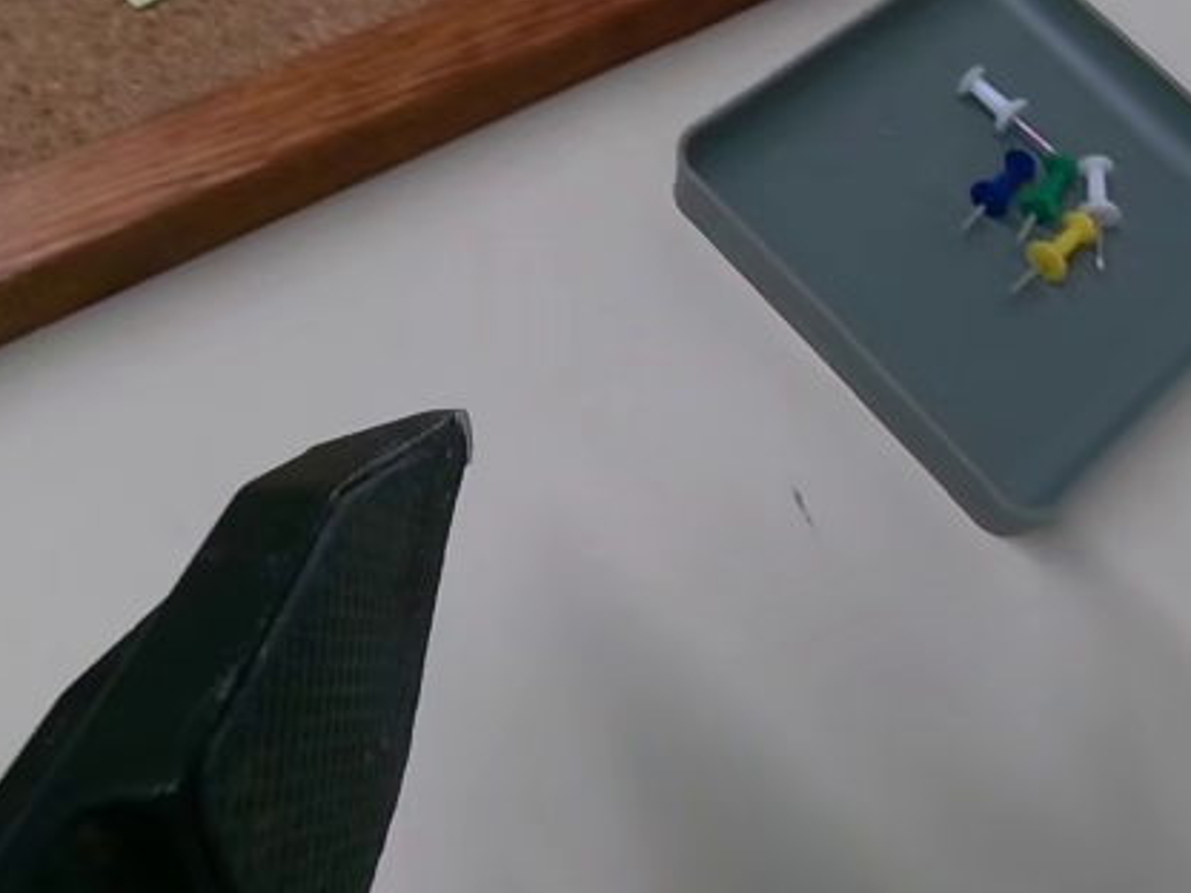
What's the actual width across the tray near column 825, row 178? Just about 0.090 meters.
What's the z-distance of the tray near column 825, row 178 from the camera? It's about 0.210 meters away.
